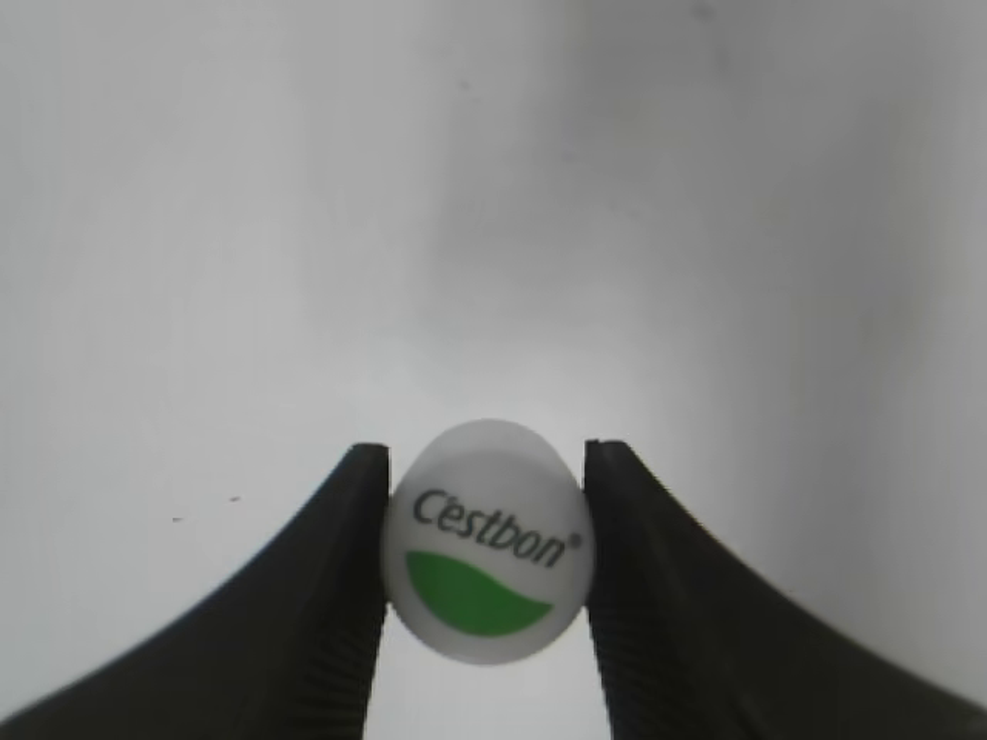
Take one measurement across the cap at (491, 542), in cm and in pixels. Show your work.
Physical size ≈ 3.0 cm
Edge pixels: (383, 542), (592, 542)
Size in the image = 592 - 383 = 209 px
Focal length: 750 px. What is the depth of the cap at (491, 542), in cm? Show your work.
Depth = focal length × physical size / size in the image = 750 × 3.0 / 209 = 10.8 cm
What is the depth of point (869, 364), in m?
0.18
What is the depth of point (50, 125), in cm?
19.2
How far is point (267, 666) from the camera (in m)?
0.07
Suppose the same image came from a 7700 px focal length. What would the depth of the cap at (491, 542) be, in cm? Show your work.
Depth = focal length × physical size / size in the image = 7700 × 3.0 / 209 = 110.5 cm
